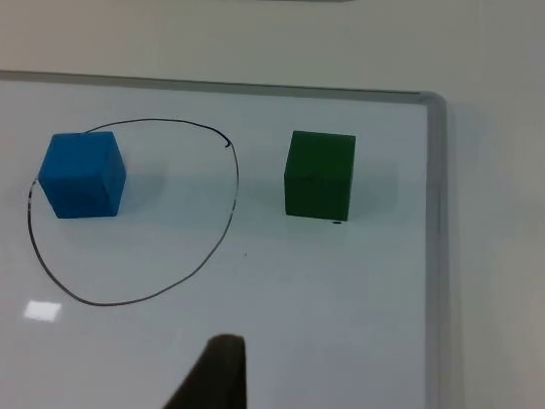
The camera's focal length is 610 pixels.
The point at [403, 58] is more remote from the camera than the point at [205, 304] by 18.8 cm.
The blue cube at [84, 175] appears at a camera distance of 46.6 cm.
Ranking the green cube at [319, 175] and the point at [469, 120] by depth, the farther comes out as the point at [469, 120].
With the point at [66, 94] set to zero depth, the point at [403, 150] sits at -8.8 cm.
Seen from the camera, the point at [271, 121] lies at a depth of 57.5 cm.
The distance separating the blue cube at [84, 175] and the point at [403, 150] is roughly 26.7 cm.
